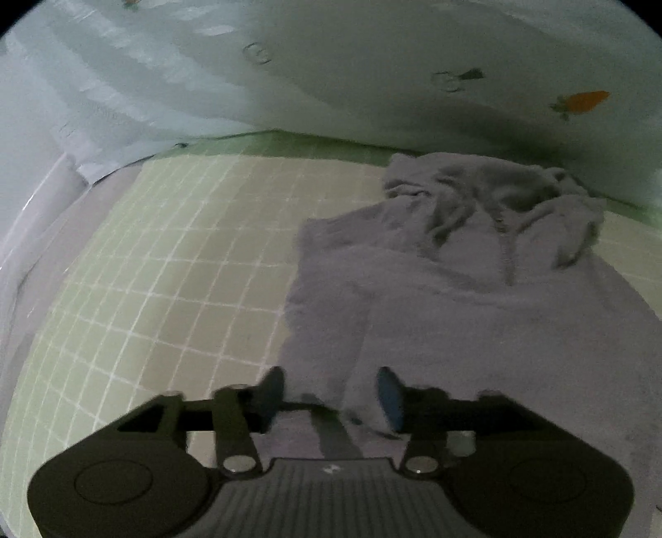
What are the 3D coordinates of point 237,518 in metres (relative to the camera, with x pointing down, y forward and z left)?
(0.039, 0.044, 0.017)

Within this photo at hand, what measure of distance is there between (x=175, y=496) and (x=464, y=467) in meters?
0.06

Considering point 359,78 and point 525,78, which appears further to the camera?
point 359,78

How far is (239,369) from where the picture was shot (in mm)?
225

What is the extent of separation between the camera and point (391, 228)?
0.866 ft

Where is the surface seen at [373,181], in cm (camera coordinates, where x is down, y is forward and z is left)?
(-13.3, 32.7, -4.9)

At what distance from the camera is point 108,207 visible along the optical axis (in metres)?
0.41

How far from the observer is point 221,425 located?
7.6cm

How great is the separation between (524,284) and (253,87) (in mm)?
348

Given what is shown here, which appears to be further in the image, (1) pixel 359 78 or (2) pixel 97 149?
(2) pixel 97 149

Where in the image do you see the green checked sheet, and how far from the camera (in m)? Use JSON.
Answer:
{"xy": [173, 265], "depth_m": 0.300}

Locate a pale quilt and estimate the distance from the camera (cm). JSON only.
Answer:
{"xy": [372, 62], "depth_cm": 22.4}

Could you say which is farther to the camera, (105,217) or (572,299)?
(105,217)

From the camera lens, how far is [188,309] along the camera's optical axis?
264 millimetres

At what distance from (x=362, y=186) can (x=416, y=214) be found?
0.10 meters

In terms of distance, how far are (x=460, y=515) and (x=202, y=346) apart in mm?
237

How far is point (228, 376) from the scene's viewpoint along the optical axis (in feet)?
0.73

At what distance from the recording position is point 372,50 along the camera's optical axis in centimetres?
21.0

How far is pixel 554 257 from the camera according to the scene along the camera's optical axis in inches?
8.54

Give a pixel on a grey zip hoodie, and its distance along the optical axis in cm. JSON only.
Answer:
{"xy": [476, 290], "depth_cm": 21.7}
